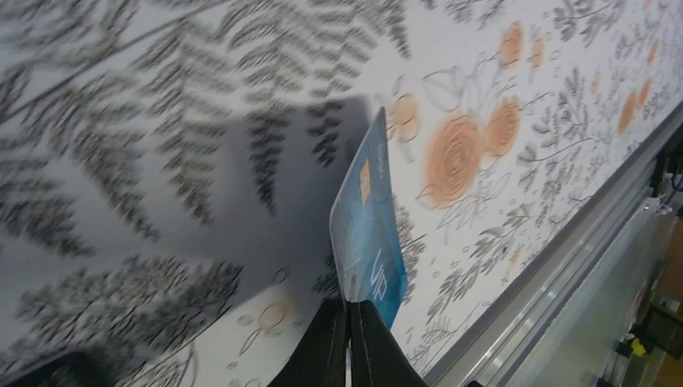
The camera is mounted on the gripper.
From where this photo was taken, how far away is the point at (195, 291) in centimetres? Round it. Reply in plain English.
Measured from the camera, the point at (195, 291) is 9 cm away.

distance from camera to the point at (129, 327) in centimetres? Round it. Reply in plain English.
From the lens, the point at (129, 327) is about 8 cm away.

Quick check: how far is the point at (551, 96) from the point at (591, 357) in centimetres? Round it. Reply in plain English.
Taking depth into account, the point at (551, 96) and the point at (591, 357) are 56 cm apart.

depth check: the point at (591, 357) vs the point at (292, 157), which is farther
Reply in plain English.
Between the point at (591, 357) and the point at (292, 157), the greater distance from the camera belongs to the point at (591, 357).

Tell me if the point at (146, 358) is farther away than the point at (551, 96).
no

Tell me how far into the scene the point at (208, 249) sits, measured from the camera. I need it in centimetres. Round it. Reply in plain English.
Along the camera's viewing axis, the point at (208, 249) is 9 cm out.

